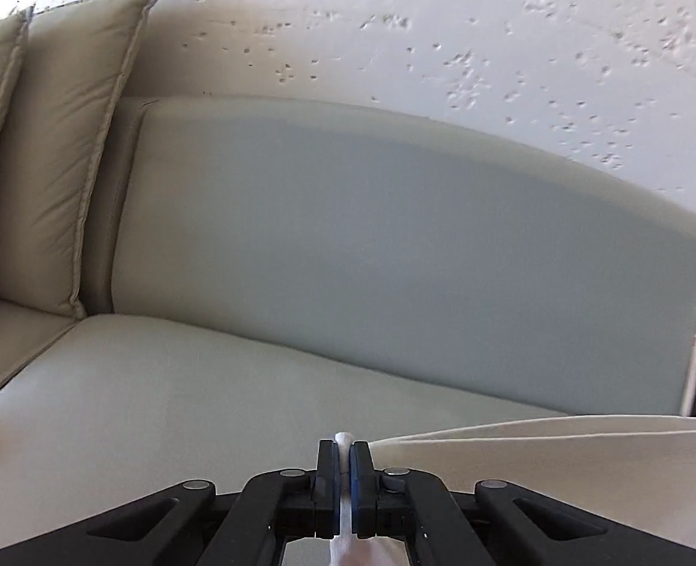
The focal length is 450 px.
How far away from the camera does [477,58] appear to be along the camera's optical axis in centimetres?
49.0

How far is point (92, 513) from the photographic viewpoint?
0.255 meters

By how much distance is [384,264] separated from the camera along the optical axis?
466mm

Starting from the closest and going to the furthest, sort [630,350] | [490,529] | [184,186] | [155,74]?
[490,529], [630,350], [184,186], [155,74]

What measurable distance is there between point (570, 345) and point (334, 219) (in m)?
0.287

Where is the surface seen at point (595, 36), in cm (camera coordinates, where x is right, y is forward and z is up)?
(29.9, 43.1, 31.8)

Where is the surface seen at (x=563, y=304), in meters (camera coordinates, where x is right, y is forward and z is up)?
(0.227, 0.433, -0.017)

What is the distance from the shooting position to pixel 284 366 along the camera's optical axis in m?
0.442

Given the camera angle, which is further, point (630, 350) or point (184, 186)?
point (184, 186)

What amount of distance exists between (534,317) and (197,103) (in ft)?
1.555

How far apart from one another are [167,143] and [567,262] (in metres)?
0.486

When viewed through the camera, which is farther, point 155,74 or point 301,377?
point 155,74

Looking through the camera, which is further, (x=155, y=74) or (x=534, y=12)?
(x=155, y=74)

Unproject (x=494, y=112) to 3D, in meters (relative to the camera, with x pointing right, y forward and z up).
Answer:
(0.181, 0.513, 0.218)

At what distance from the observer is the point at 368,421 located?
1.267ft

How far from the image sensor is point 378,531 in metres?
0.092

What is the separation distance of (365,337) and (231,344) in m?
0.143

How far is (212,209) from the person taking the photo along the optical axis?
501mm

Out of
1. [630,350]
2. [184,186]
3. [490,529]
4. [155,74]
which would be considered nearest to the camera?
[490,529]

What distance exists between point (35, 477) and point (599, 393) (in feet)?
1.825

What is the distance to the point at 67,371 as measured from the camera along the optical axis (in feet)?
1.281

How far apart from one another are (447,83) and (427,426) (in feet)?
1.331

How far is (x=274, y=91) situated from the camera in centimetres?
56.9
